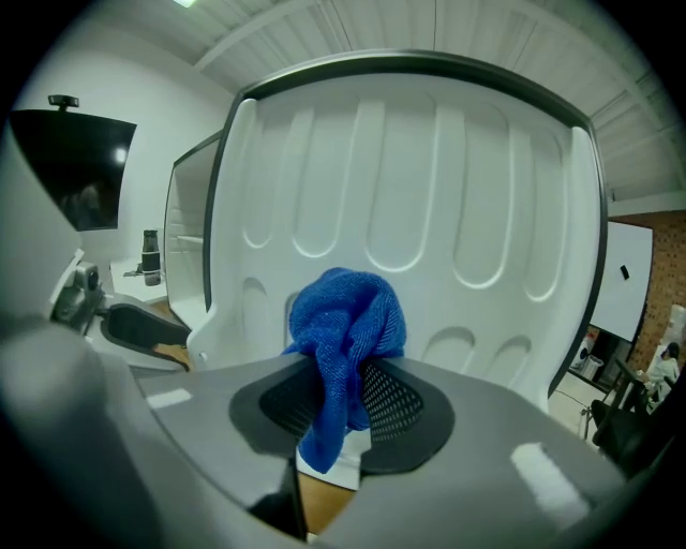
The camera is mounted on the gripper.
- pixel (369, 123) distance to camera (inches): 4
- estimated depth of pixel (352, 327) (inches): 4
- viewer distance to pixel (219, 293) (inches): 6
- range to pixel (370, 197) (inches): 4
